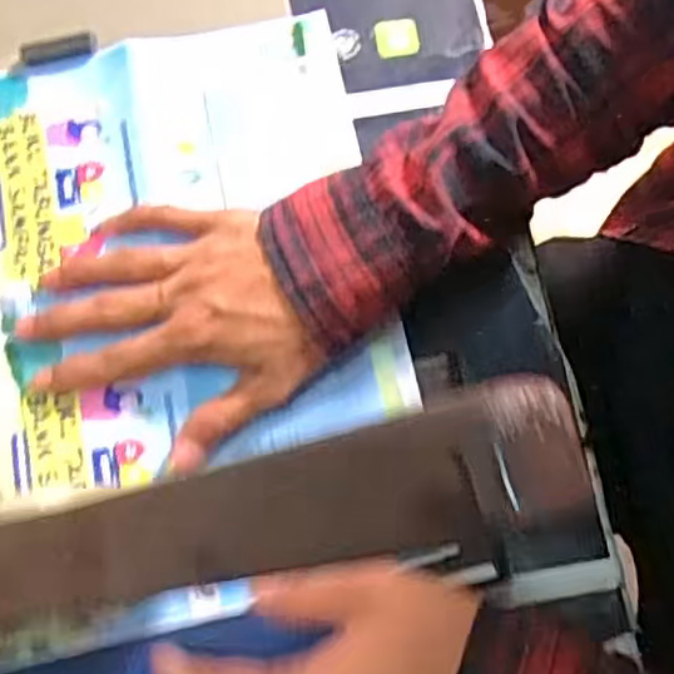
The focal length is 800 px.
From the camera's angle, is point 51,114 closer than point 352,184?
No

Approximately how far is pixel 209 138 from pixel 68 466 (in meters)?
0.187

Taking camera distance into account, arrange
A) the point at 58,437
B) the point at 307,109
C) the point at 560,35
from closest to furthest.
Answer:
1. the point at 560,35
2. the point at 58,437
3. the point at 307,109

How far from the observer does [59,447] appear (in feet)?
1.328

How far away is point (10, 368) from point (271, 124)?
0.191m

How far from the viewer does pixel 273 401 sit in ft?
1.272

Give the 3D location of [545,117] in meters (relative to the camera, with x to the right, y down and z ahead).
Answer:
(0.095, -0.102, 0.353)

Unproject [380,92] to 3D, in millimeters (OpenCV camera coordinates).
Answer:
(26, -150, 470)

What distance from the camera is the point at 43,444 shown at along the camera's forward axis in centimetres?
40.5

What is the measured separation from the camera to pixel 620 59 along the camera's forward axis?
1.126 ft

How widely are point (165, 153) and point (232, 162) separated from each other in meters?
0.037

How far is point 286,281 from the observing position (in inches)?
14.75

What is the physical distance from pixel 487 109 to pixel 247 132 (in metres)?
0.146

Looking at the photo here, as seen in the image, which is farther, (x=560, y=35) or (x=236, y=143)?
(x=236, y=143)

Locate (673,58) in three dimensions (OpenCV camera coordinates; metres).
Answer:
(0.148, -0.124, 0.337)

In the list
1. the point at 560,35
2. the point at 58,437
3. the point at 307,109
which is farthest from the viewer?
the point at 307,109

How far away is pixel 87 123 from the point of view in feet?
1.437

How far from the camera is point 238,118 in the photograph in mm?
439

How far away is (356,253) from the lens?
36.4 centimetres

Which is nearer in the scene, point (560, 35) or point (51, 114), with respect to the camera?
point (560, 35)

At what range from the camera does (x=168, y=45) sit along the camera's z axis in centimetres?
43.8

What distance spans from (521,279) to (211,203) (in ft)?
0.585

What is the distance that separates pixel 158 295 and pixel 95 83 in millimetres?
137
